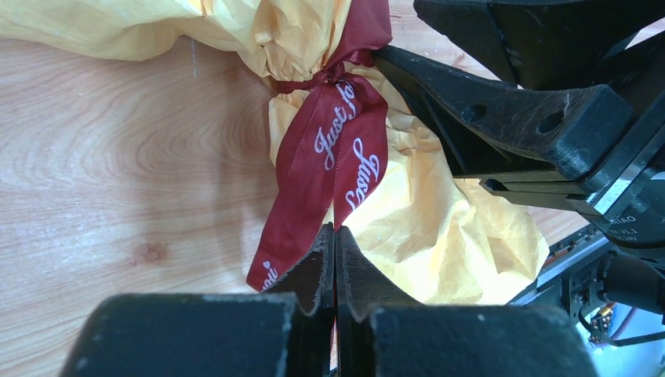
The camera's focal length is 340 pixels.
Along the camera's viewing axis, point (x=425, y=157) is 0.16 m out.
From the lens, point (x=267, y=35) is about 0.14 m away.
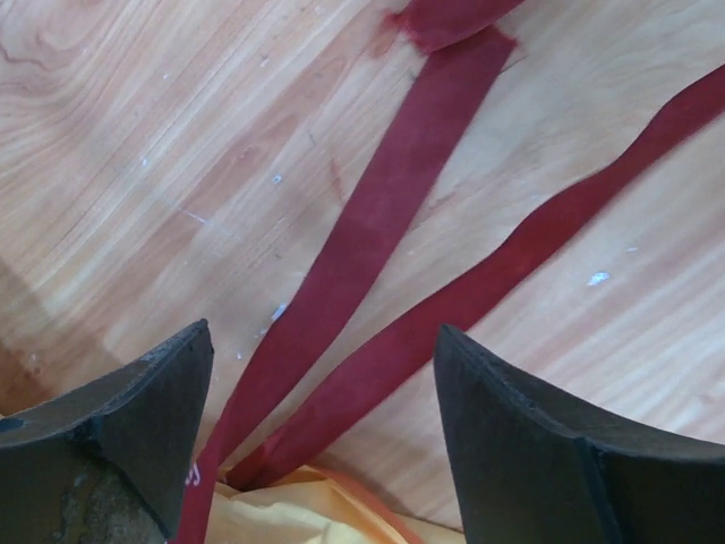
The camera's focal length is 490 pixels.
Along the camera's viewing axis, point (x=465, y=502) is 0.11 m out.
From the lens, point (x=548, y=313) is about 0.20 m away.
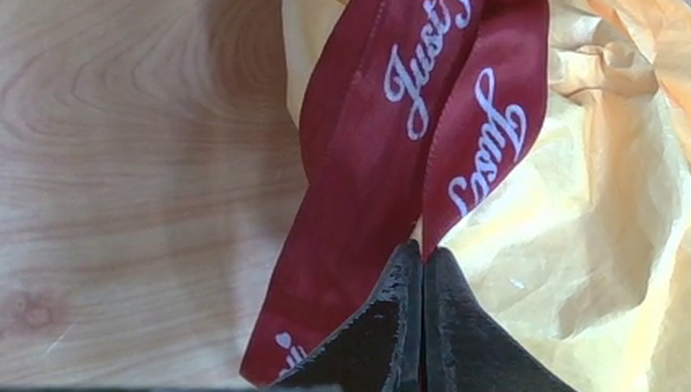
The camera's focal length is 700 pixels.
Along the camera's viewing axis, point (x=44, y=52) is 0.17 m out.
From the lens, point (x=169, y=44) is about 0.18 m away.
